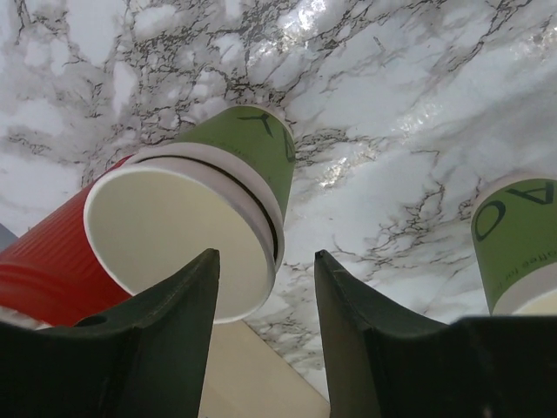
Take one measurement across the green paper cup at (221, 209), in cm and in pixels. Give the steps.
Actual size ≈ 7.5 cm
Endpoints: (110, 172), (283, 230)
Apparent size = sqrt((283 - 110)^2 + (230 - 172)^2) = 182 px
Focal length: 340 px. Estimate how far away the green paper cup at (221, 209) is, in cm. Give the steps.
Distance from the camera = focal length * actual size / apparent size = 340 * 7.5 / 182 = 14.0 cm
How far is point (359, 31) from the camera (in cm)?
19.8
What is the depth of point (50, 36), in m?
0.238
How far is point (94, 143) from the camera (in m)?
0.282
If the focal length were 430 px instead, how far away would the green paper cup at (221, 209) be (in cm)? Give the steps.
Distance from the camera = focal length * actual size / apparent size = 430 * 7.5 / 182 = 17.7 cm
